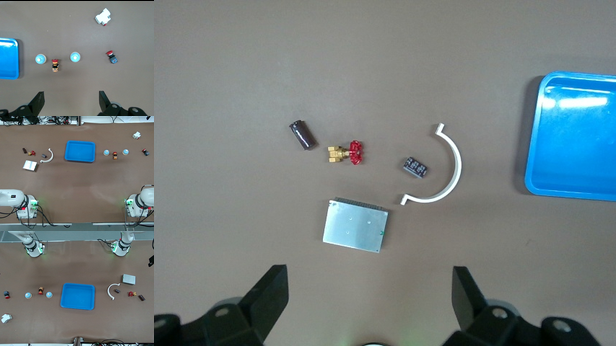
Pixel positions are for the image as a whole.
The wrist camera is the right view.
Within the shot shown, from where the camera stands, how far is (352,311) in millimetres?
691

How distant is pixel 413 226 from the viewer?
0.657m

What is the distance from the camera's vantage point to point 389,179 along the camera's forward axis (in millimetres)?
640

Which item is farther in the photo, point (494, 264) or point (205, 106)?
point (494, 264)

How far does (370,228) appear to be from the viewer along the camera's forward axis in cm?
62.0

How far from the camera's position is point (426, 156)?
63.2 centimetres

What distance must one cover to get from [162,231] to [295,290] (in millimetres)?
344

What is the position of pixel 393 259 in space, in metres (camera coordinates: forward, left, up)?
(0.670, -0.014, -0.201)

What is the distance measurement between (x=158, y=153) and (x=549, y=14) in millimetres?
909

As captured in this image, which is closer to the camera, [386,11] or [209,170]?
[386,11]

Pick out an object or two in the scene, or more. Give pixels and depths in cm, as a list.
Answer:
- capacitor (301,135): 59.6 cm

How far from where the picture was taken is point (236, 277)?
675mm

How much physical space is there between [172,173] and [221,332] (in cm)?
69.9

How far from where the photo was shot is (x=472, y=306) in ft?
0.376

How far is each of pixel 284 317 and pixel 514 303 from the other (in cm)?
57.2

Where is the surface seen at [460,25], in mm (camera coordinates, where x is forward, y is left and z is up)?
(588, -155, 321)

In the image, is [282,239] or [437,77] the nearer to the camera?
[437,77]

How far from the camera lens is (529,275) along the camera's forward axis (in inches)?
26.66
